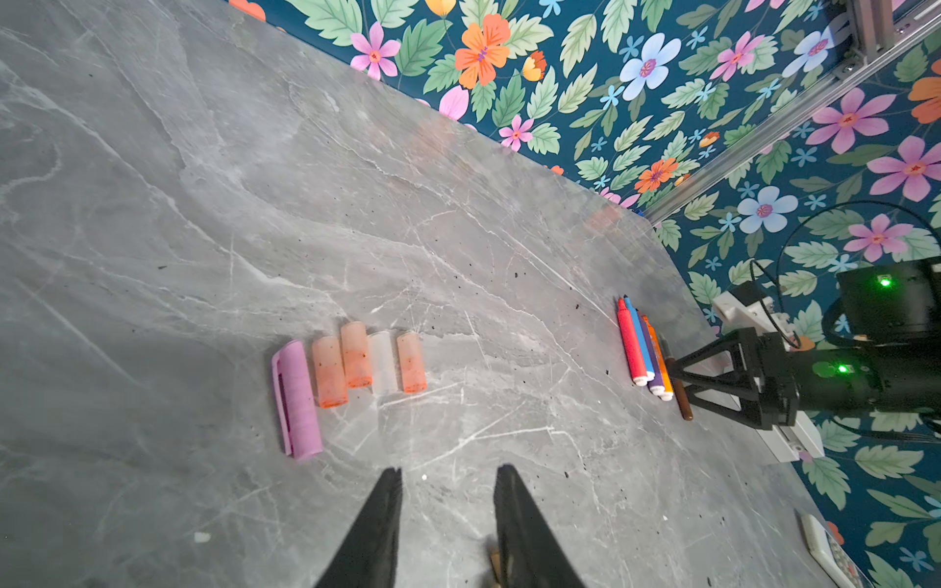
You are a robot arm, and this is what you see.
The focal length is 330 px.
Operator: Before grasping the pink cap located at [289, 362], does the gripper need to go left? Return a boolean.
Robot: true
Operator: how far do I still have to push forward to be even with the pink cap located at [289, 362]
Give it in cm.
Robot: 8.4 cm in the pointing direction.
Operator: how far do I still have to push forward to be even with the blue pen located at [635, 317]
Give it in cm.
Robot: Something like 31.8 cm.
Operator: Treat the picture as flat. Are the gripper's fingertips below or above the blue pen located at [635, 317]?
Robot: In the picture, the gripper's fingertips are below the blue pen located at [635, 317].
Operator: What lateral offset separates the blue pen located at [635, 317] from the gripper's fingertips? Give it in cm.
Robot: Close to 25.2 cm to the right.
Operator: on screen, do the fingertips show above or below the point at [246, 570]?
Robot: The fingertips appear above the point at [246, 570] in the shot.
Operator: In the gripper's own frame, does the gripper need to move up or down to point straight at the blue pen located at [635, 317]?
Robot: The gripper should go down.
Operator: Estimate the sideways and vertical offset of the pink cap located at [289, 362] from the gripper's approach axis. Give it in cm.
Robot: Go 8.6 cm to the left and 2.1 cm down.
